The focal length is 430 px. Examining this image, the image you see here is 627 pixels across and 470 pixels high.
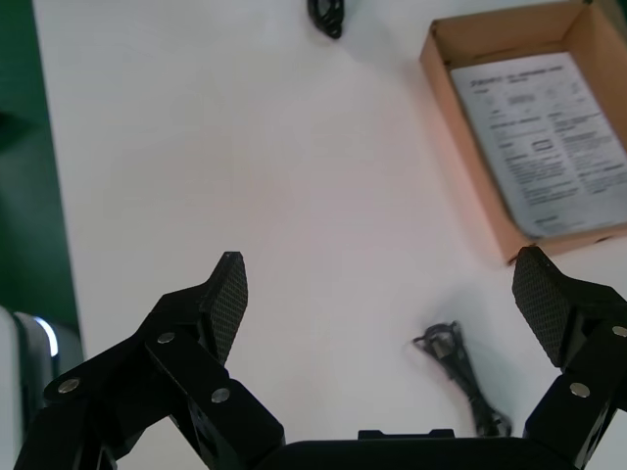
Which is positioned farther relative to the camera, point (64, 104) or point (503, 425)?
point (64, 104)

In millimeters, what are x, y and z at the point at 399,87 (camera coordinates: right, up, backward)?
(88, 150, -429)

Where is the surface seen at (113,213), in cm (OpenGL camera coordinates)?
(-16.7, 1.8, -37.4)

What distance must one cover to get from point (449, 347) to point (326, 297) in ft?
0.348

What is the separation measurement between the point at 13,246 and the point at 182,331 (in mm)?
972

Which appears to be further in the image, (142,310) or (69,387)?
(142,310)

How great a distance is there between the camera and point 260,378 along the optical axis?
0.329 metres

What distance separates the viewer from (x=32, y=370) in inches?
29.45

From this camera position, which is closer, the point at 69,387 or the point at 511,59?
the point at 69,387

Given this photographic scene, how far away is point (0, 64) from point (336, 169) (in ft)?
3.430

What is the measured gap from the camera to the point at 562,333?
110 mm

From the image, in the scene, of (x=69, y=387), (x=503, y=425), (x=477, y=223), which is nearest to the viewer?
(x=69, y=387)

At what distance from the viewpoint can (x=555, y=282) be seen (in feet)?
0.380

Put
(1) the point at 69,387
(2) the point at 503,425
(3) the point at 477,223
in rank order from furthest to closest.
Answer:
(3) the point at 477,223
(2) the point at 503,425
(1) the point at 69,387

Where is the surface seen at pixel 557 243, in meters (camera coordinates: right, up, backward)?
(0.202, -0.007, -0.334)

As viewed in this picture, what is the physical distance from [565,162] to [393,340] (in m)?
0.245

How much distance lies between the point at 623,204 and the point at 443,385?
0.818ft

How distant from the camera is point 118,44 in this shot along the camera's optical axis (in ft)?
1.432

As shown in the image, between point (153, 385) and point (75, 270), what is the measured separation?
0.952 feet

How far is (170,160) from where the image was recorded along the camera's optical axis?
15.47 inches

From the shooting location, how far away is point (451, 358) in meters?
0.327

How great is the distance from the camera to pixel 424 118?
417 millimetres

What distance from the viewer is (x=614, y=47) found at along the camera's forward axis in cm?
39.1
